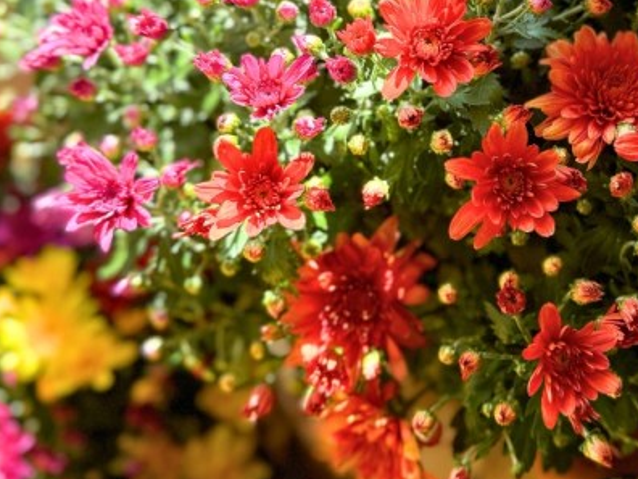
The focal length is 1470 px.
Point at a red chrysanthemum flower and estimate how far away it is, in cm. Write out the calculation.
Position in the image: (360, 300)
Endpoints: (308, 360), (411, 244)
Span in pixels = sqrt((411 - 308)**2 + (360 - 244)**2) = 155 px
Physical span ~ 5.7 cm
Distance from the camera = focal length * physical span / span in pixels = 1470 * 5.7 / 155 = 54.1 cm
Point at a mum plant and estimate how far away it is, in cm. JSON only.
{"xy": [493, 47], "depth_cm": 51.5}
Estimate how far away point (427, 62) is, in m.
0.49
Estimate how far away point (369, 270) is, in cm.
53.8
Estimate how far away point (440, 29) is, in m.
0.49
